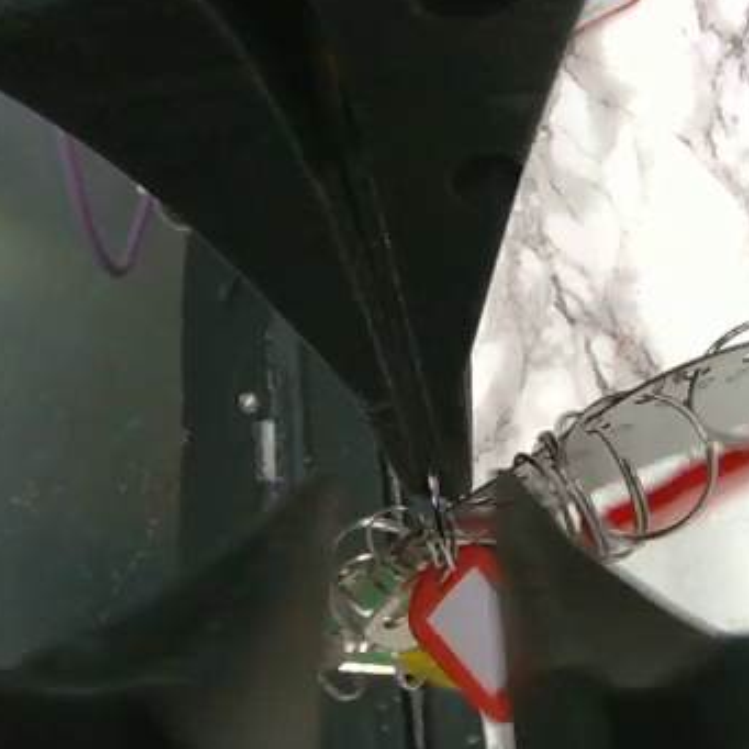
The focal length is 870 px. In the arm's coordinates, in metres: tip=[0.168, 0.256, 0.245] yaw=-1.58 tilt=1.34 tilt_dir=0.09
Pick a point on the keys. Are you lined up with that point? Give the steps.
Keys: pixel (387, 613)
Where the gripper would land, going straight down: (414, 489)
Offset right in the image ≈ -0.017 m
Offset up in the image ≈ -0.016 m
Image right, in the arm's axes = (cos(yaw), sin(yaw)) = (cos(-1.58), sin(-1.58)) = (-0.009, -1.000)
Image up, in the arm's axes = (-sin(yaw), cos(yaw)) = (1.000, -0.009)
Move = offset right · image right + offset up · image up = -0.017 · (-0.009, -1.000) + (-0.016) · (1.000, -0.009) = (-0.016, 0.017) m
Goal = tip + move = (0.168, 0.256) + (-0.016, 0.017) = (0.152, 0.273) m
Distance to move = √((-0.016)² + 0.017²) = 0.023 m
Lined up (within 0.02 m)? 0.023 ≥ 0.02, so no
